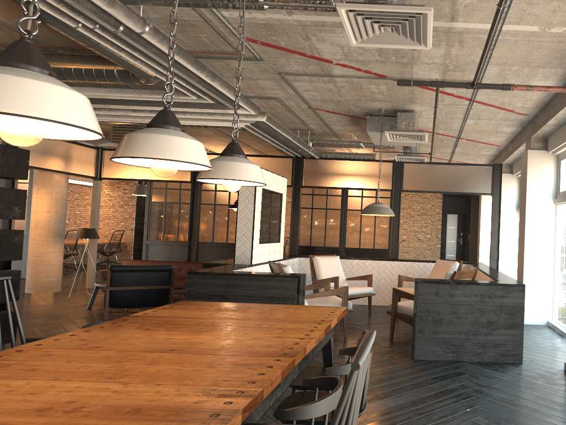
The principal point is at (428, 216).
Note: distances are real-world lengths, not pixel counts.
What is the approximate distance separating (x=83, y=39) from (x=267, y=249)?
3462 mm

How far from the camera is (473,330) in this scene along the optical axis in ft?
15.8

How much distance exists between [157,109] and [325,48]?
2573mm

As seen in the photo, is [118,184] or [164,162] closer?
[164,162]

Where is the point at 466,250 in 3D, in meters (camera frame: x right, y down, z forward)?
(1.34, 1.20, 16.40)

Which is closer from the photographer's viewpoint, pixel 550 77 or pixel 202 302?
pixel 202 302

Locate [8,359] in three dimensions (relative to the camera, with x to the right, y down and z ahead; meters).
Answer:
(-1.57, 0.53, 1.72)

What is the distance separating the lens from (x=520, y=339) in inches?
190

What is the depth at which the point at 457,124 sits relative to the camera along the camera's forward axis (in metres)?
7.47

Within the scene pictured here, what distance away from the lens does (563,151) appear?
267 inches

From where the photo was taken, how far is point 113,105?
559 centimetres

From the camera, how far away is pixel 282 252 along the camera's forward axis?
7.25 m

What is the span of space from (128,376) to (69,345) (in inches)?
24.0

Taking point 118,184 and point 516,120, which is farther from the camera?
point 118,184

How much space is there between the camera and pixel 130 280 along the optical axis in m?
5.68

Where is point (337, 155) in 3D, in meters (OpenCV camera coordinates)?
(-1.93, -1.30, 9.77)

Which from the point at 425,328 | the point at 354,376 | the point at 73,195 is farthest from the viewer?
the point at 73,195

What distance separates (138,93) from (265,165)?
3976 mm

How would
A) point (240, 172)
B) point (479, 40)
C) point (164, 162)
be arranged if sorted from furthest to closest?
point (479, 40)
point (240, 172)
point (164, 162)

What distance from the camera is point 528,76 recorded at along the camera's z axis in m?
5.08

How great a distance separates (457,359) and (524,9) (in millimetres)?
3364

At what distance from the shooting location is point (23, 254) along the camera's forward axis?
996cm

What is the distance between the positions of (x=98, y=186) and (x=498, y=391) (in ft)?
29.3
